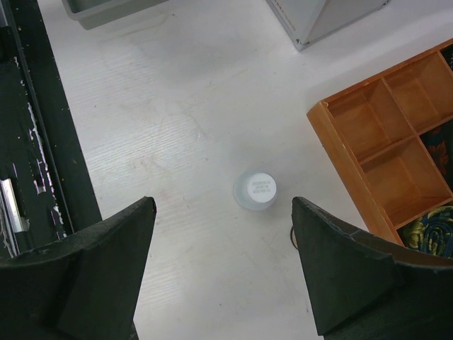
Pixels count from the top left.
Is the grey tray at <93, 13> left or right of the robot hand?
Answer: left
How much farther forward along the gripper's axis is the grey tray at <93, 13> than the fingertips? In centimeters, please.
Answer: about 29.9 centimeters
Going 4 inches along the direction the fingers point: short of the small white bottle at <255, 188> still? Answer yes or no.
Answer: no
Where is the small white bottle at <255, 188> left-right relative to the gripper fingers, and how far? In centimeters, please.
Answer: 3.0 centimeters right
